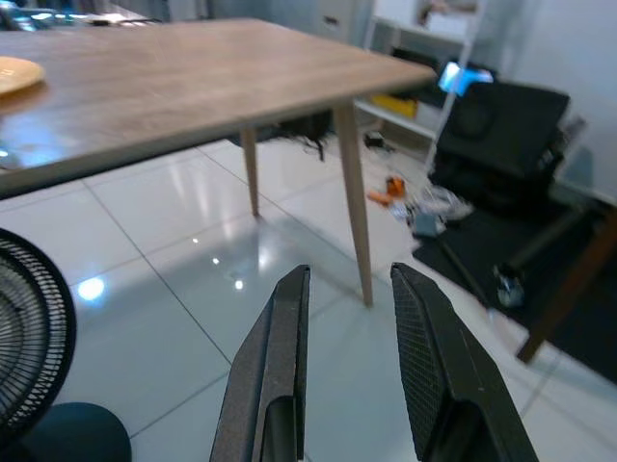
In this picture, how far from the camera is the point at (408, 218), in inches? about 55.6 in
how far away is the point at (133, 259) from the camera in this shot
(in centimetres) about 119.7 cm
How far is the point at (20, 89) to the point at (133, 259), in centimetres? about 76.3 cm
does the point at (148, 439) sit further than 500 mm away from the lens yes
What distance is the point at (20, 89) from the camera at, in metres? about 0.509 m
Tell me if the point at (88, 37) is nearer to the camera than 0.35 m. no
